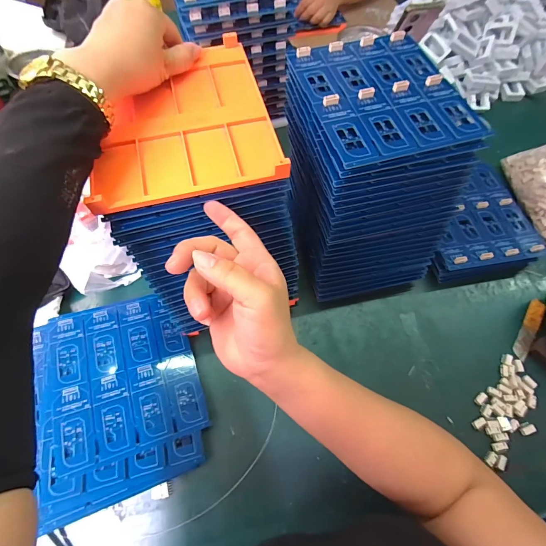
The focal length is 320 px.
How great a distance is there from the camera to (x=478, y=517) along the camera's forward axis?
237 mm

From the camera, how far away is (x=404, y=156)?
0.318 metres

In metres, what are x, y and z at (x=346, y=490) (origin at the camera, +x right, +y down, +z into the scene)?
(0.081, 0.240, 0.349)

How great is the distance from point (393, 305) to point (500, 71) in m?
0.637

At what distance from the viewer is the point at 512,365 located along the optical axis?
428 millimetres

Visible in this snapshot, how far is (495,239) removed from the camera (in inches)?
19.17

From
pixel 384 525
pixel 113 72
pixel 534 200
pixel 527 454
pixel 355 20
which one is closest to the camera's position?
pixel 384 525

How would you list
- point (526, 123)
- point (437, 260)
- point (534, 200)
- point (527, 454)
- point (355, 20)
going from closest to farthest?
point (527, 454), point (437, 260), point (534, 200), point (526, 123), point (355, 20)

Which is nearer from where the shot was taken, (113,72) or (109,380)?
(113,72)

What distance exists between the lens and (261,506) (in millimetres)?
350

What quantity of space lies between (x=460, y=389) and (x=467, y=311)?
11.7cm

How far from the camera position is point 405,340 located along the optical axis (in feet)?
1.456

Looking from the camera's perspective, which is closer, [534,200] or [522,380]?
[522,380]

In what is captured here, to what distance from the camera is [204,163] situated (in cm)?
27.6

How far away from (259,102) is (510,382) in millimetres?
460

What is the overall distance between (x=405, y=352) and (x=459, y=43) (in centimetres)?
70.4

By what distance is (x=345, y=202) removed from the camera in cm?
33.3

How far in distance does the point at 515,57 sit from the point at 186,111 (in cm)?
80.9

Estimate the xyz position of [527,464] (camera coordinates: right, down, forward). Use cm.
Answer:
(30.0, 22.5, 37.2)

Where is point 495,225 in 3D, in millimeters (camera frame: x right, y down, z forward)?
(352, -76, 501)

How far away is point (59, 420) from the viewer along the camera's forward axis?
357mm

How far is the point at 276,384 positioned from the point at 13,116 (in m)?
0.251

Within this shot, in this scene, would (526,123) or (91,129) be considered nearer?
(91,129)
